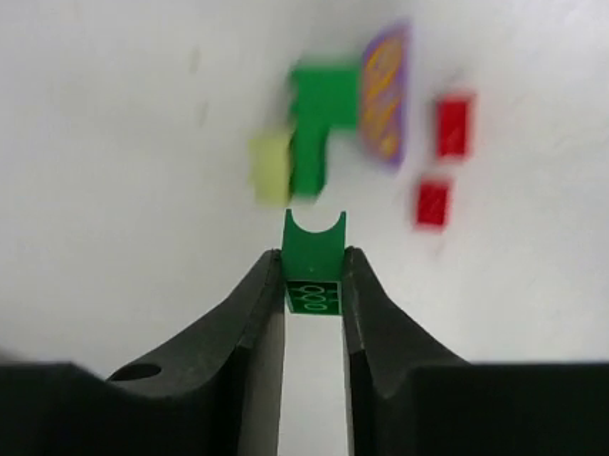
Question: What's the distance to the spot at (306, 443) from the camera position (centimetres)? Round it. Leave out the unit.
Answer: 33

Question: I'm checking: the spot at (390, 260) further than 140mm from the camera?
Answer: Yes.

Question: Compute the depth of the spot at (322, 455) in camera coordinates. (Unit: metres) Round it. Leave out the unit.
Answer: 0.33

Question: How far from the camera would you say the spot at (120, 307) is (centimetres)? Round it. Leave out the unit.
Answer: 33

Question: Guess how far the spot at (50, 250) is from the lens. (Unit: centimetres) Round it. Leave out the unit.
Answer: 33

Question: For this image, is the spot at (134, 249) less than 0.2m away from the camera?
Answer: No.

